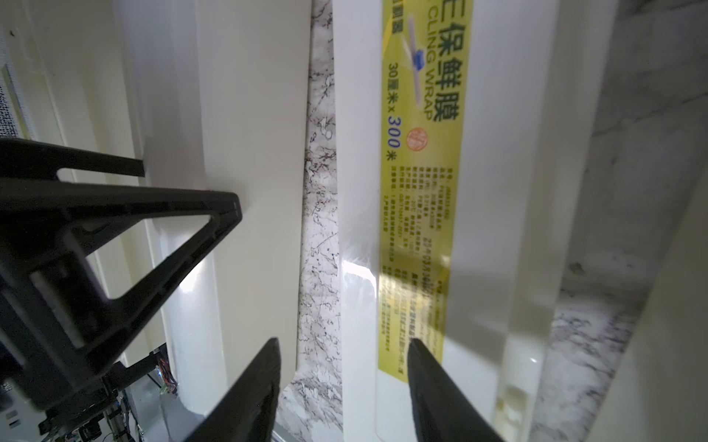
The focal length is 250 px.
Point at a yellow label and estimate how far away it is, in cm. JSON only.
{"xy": [426, 26], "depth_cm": 8.6}
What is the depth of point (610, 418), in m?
0.107
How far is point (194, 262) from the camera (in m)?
0.100
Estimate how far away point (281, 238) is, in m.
0.164
